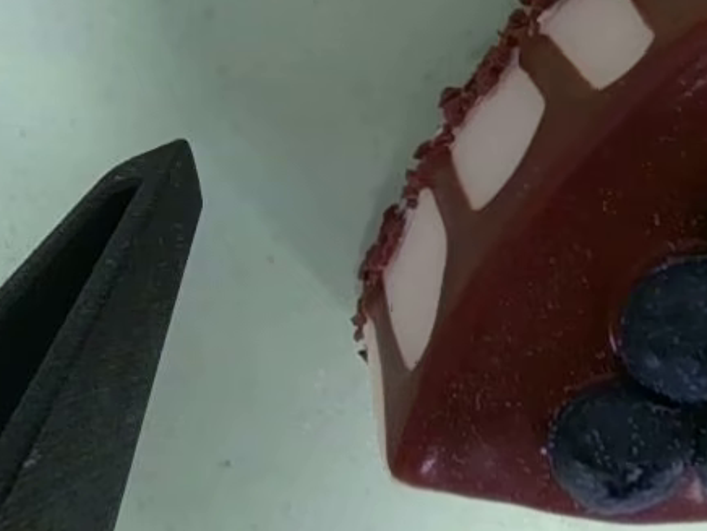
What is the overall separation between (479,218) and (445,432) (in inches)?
0.92

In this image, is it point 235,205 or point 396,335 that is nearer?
point 396,335

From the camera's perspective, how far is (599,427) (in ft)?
0.351

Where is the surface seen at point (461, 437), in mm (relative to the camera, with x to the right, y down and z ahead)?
(12, 19, 114)

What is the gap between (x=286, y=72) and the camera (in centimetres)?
14.3

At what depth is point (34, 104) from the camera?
0.145 metres

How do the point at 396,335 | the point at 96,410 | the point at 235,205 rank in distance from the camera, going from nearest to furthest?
the point at 96,410
the point at 396,335
the point at 235,205

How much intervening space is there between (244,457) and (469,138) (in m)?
0.065

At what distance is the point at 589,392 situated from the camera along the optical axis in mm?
109

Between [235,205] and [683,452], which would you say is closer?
[683,452]

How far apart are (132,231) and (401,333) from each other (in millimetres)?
36

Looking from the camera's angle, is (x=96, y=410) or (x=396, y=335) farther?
(x=396, y=335)

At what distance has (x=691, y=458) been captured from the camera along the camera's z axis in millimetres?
110

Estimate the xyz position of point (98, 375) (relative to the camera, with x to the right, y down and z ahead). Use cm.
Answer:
(-2.2, 1.0, 9.7)

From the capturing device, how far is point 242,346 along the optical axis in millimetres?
158

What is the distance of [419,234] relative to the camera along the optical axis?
132 millimetres

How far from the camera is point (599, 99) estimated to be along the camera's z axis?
104 mm

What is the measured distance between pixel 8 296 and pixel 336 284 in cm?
6.4

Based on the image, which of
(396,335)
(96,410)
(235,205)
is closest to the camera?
(96,410)

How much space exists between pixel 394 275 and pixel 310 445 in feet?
0.132

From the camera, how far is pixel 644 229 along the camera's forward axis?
106 mm

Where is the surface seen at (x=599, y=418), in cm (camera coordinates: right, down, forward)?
(2.6, 1.6, 10.7)

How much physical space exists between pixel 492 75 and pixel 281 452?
0.068 m
